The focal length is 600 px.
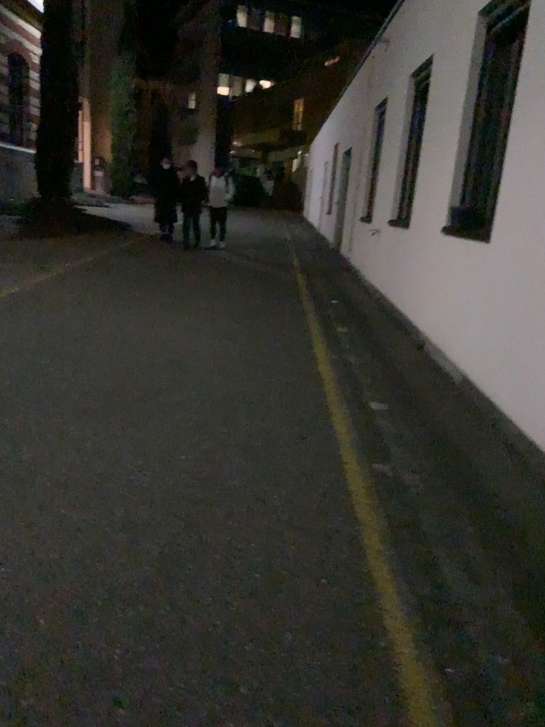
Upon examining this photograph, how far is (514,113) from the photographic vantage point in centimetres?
387

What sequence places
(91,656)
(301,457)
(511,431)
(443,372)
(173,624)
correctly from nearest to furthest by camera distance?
(91,656) → (173,624) → (301,457) → (511,431) → (443,372)

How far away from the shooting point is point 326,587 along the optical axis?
7.18 ft

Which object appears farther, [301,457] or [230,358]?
[230,358]

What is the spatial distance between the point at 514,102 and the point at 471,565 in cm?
299

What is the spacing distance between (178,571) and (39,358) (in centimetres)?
263

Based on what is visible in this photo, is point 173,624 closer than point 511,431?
Yes

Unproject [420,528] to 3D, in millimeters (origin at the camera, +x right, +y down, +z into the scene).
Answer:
(646, 750, 2625)

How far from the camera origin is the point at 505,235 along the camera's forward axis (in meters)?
3.89

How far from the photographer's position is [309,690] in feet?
5.66

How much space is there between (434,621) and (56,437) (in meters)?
2.07

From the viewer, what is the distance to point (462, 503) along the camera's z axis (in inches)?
111

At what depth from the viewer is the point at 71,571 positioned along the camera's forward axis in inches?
84.1

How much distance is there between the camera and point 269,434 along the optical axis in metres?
3.48

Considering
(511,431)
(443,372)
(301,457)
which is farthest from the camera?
(443,372)

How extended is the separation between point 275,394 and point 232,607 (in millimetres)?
2175

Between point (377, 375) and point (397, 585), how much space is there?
99.8 inches

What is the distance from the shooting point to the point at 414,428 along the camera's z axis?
3.67 meters

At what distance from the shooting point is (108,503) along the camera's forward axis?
2592 millimetres

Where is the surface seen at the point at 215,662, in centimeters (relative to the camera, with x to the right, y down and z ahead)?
(-17, 91, 181)

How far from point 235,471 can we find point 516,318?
197cm

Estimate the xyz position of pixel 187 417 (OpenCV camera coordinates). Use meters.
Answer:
(-0.50, 0.37, 3.61)
